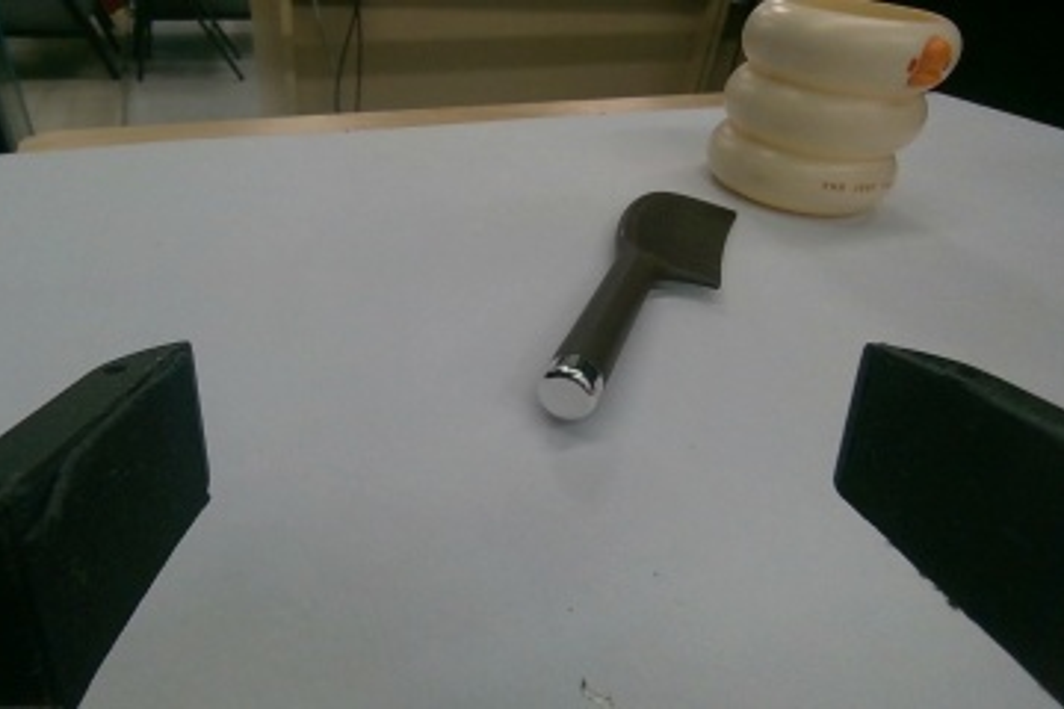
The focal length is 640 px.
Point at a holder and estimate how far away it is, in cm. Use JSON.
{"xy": [834, 110], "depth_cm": 32.2}
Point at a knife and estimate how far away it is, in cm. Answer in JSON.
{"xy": [636, 288], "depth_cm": 24.8}
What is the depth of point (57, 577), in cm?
6.1
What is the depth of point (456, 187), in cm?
35.3
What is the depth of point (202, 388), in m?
0.20
